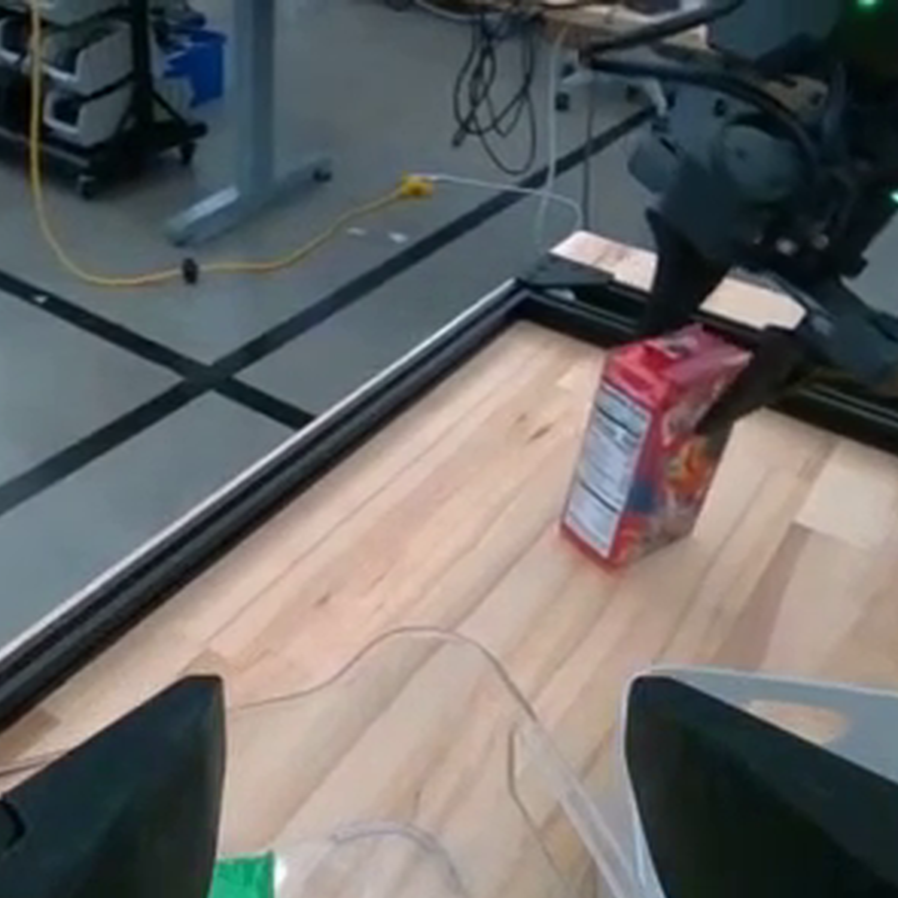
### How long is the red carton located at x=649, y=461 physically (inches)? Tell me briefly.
close to 5.1 inches

